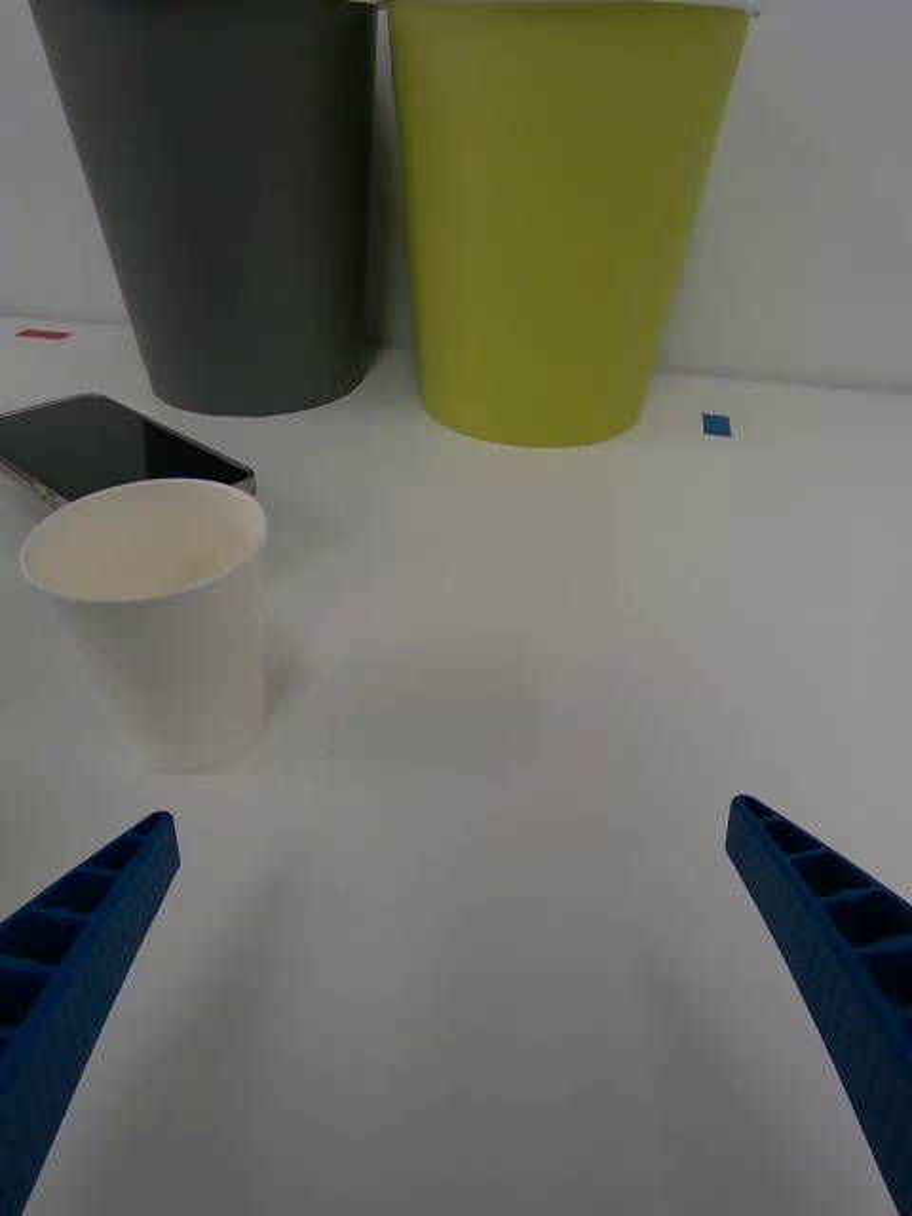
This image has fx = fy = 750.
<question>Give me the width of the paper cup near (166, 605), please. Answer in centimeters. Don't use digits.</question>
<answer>Six centimetres.</answer>
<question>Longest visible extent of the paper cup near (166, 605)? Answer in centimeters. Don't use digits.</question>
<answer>Ten centimetres.</answer>
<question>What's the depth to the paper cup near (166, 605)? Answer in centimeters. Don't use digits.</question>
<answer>Twenty-one centimetres.</answer>
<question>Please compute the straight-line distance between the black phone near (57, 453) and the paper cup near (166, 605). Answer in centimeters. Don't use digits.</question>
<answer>Twenty-two centimetres.</answer>
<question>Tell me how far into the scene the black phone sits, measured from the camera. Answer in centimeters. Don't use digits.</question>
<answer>Thirty-seven centimetres.</answer>
